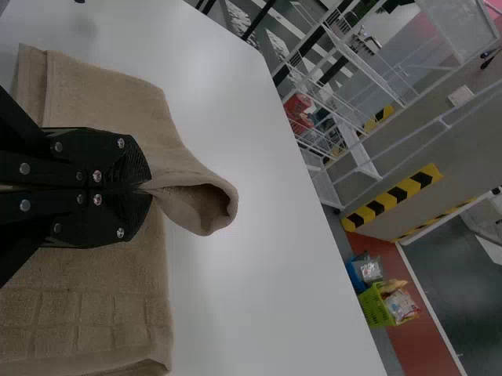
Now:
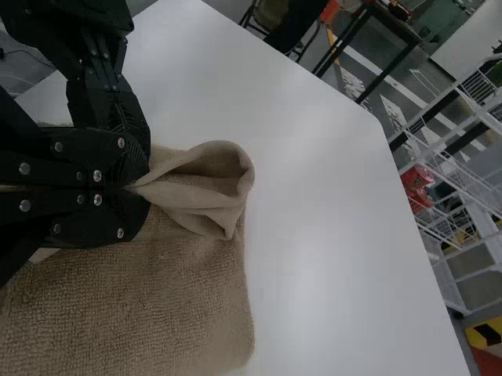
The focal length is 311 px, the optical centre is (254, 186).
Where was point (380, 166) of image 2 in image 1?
[265, 92]
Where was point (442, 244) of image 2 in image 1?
[324, 158]
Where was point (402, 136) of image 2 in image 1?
[285, 68]
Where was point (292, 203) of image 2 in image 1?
[205, 120]
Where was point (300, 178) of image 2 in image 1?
[208, 102]
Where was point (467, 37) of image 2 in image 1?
out of view
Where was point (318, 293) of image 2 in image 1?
[232, 173]
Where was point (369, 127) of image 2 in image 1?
[255, 61]
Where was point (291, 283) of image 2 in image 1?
[214, 167]
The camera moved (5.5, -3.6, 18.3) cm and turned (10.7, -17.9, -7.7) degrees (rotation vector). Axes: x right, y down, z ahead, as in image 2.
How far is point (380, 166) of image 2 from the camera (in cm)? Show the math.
Match in image 1: (265, 92)
Lens distortion: small
With the camera's turn undone = (265, 92) rotated by (-10.7, 17.9, 7.7) degrees = (374, 158)
Shift in y = 158 - 166 = -8 px, too small to triangulate
Estimated depth ~ 64.9 cm
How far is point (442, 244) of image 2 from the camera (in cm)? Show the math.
Match in image 1: (324, 158)
Lens distortion: small
With the camera's turn undone = (324, 158) rotated by (-10.7, 17.9, 7.7) degrees = (438, 235)
Shift in y = 235 - 244 = -9 px, too small to triangulate
Estimated depth ~ 223.0 cm
